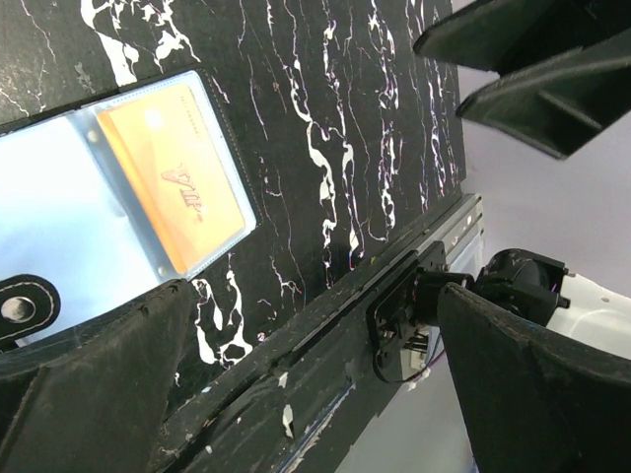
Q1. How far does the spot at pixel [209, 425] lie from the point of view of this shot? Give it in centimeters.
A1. 26.7

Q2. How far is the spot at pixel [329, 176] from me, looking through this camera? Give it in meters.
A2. 0.353

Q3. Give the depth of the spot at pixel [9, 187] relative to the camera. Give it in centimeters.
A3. 16.1

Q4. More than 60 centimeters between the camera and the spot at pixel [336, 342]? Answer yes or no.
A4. No.

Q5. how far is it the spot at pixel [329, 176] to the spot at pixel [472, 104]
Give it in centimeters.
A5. 17.6

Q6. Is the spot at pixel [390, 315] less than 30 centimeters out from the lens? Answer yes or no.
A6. No.

